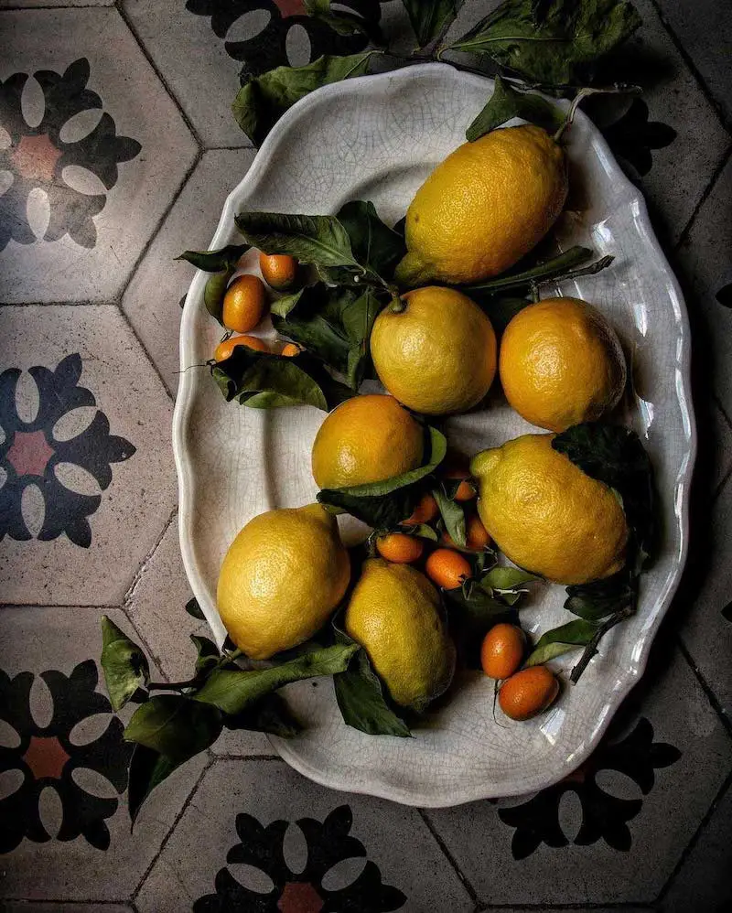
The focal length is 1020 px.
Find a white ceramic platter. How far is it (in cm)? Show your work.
Pixel: (278, 443)
Endpoints: (404, 69), (465, 800)
Span in pixels = sqrt((465 - 404)^2 + (800 - 69)^2) = 734 px
True span ≈ 39.1 cm
Distance from the camera = focal length * true span / span in pixels = 1020 * 39.1 / 734 = 54.3 cm
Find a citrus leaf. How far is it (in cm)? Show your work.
Pixel: (269, 679)
Endpoints: (196, 701), (355, 651)
Span in pixels = sqrt((355 - 196)^2 + (701 - 651)^2) = 167 px
True span ≈ 8.1 cm
Distance from the camera = focal length * true span / span in pixels = 1020 * 8.1 / 167 = 49.5 cm
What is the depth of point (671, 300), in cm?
53.7
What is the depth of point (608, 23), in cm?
52.0
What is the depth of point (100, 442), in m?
0.625
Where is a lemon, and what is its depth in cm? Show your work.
Pixel: (484, 208)
Endpoints: (398, 281), (555, 144)
Span in pixels = sqrt((555 - 398)^2 + (281 - 144)^2) = 208 px
True span ≈ 10.0 cm
Distance from the camera = focal length * true span / span in pixels = 1020 * 10.0 / 208 = 49.0 cm
